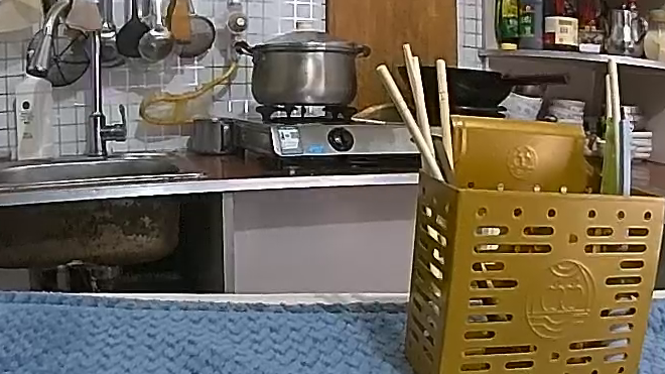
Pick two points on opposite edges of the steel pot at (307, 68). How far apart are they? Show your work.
Real size ≈ 16.9 cm
Edge pixels: (302, 30), (302, 105)
Size in the image = 105 − 30 = 75 px
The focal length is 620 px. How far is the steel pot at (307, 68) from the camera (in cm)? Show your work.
Distance from the camera = focal length × real size / size in the image = 620 × 16.9 / 75 = 139.7 cm
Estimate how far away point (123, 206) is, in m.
1.191
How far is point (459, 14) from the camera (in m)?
1.825
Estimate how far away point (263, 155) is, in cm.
131.4
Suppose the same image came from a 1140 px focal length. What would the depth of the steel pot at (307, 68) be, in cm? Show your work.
Distance from the camera = focal length × real size / size in the image = 1140 × 16.9 / 75 = 256.9 cm
